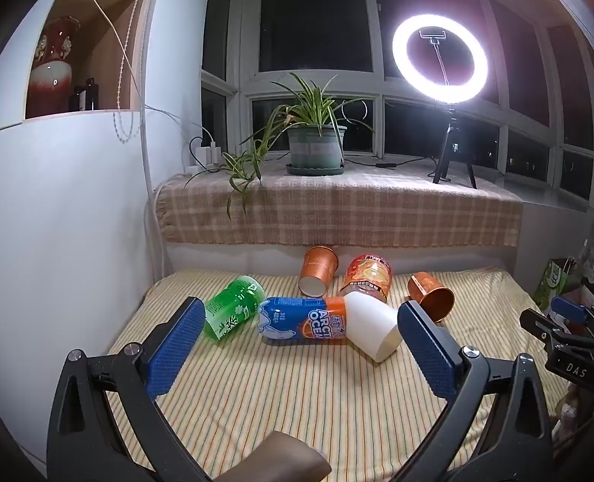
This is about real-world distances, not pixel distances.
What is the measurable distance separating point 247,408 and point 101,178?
1.484 ft

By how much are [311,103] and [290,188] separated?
0.720 feet

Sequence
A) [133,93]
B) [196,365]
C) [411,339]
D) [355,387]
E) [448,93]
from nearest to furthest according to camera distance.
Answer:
[411,339] < [355,387] < [196,365] < [133,93] < [448,93]

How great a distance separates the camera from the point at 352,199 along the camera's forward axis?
0.437 metres

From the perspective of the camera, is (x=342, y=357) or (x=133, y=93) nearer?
(x=342, y=357)

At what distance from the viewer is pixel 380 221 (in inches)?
17.64

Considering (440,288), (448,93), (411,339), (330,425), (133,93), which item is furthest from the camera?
(448,93)

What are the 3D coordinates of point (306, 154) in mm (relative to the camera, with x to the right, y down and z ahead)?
(22, -197, 504)

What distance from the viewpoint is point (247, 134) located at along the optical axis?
1.076 metres

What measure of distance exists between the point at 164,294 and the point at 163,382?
1.426 ft

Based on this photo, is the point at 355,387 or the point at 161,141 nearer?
the point at 355,387

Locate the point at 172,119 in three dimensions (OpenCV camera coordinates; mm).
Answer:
(-339, -328, 503)

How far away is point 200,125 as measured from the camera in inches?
26.01

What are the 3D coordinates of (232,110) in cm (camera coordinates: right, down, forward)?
(-32.1, -64.2, 99.1)

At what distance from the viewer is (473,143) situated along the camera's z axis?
3.276 feet

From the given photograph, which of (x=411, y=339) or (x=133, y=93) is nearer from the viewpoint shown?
(x=411, y=339)

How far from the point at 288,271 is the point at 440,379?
1.518 feet

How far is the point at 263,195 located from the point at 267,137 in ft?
0.375

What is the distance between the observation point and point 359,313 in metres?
0.293

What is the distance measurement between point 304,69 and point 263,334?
45.18 inches

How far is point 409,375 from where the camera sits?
0.819 feet

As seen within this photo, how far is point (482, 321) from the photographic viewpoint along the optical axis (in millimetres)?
308

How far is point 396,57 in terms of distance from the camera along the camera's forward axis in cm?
40.6
